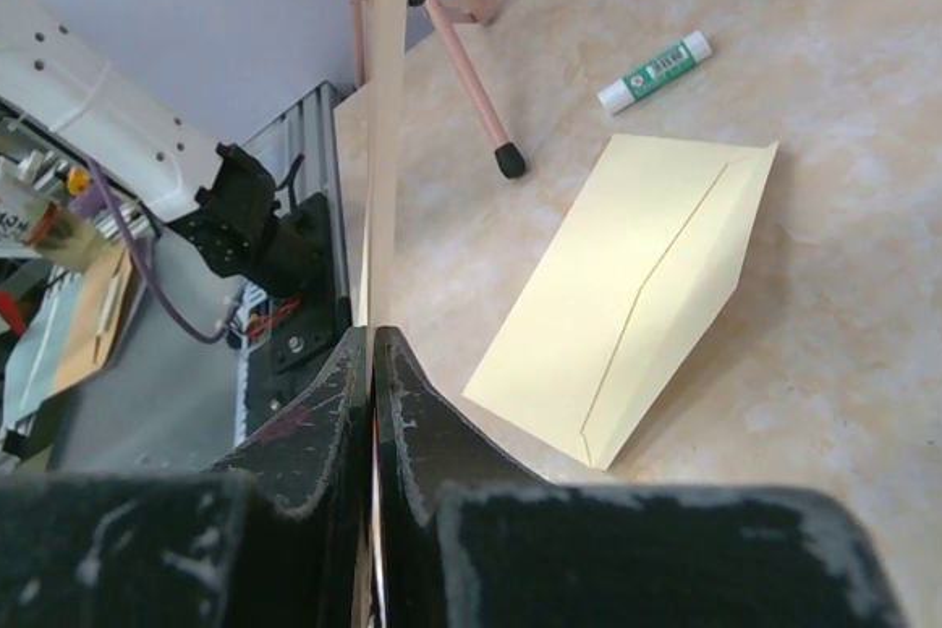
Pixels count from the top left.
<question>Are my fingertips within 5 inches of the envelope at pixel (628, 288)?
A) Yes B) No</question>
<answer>B)</answer>
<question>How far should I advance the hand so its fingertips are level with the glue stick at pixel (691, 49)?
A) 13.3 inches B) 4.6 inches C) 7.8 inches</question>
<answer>A)</answer>
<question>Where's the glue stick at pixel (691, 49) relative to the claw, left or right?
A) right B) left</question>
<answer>A)</answer>
